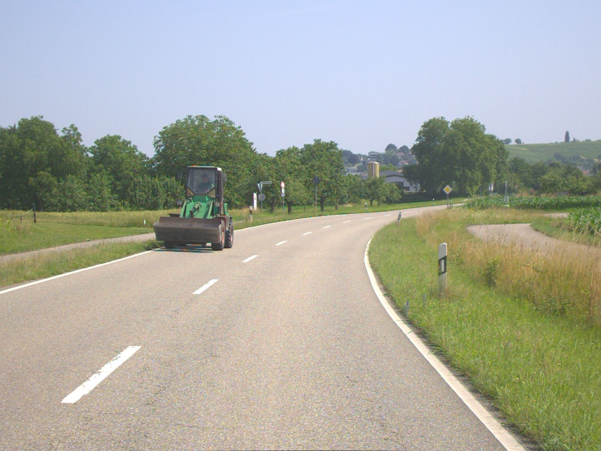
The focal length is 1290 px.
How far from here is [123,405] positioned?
9.96 m

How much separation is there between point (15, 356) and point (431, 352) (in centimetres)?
444

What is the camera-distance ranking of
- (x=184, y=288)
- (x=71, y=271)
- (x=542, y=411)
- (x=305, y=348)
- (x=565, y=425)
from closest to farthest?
(x=565, y=425)
(x=542, y=411)
(x=305, y=348)
(x=184, y=288)
(x=71, y=271)

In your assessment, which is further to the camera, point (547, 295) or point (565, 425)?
point (547, 295)

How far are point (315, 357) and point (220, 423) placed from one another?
13.9 feet

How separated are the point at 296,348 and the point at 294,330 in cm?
196

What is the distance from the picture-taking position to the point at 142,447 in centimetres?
827

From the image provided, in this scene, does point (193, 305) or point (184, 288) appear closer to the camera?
point (193, 305)

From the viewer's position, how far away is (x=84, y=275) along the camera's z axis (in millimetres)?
25685

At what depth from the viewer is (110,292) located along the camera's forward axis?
70.1ft

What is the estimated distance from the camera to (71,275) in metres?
25.3

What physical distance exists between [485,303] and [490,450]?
32.4 ft

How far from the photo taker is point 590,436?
763cm

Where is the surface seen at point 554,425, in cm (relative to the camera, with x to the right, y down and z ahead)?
(166, 130, 841)

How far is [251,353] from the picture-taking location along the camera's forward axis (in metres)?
13.6

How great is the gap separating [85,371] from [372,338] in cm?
464

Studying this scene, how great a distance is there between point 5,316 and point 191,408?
7636 millimetres

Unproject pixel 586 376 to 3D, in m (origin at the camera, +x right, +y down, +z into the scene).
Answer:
(2.41, 1.26, 10.88)

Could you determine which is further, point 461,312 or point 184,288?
point 184,288

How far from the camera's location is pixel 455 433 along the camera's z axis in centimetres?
909

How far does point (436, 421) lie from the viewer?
9482 millimetres

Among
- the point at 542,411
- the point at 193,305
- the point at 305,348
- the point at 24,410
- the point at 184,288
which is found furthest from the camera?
the point at 184,288

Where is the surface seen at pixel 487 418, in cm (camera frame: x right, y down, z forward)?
(141, 144, 971)
